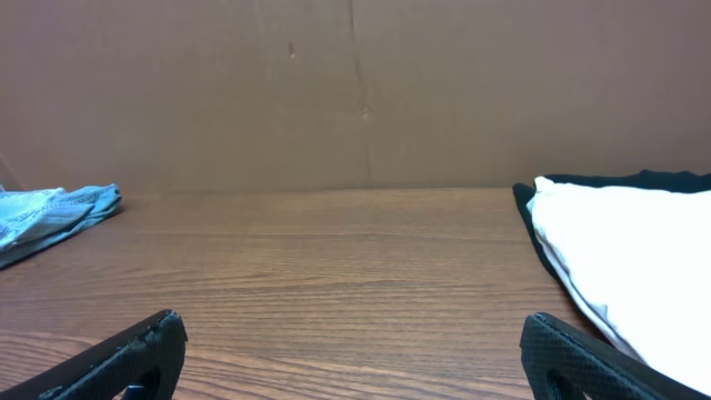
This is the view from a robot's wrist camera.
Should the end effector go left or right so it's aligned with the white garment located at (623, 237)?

right

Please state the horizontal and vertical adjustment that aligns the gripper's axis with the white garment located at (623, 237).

right 28.6 cm / down 12.3 cm

